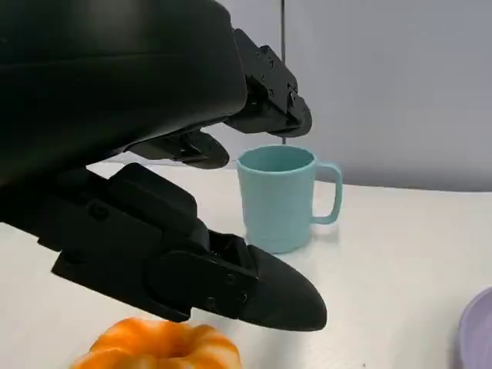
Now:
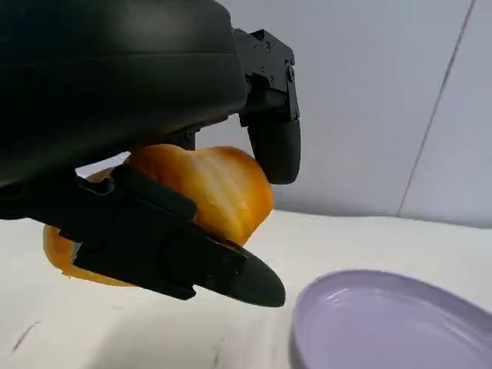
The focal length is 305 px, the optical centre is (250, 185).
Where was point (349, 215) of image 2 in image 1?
out of view
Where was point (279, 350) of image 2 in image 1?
out of view
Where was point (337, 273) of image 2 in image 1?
out of view
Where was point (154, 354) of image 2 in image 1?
out of view
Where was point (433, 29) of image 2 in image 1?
out of view
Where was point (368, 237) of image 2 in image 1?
out of view
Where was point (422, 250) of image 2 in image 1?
out of view
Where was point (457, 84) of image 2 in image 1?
out of view
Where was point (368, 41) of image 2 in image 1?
out of view
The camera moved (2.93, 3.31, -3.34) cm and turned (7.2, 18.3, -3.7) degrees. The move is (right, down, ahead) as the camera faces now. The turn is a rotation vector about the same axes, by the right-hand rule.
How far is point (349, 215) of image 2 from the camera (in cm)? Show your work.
Match in image 1: out of view, so can't triangulate
Estimated depth ≈ 57.0 cm
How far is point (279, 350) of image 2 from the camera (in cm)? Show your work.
Match in image 1: out of view, so can't triangulate
Estimated depth ≈ 23.3 cm
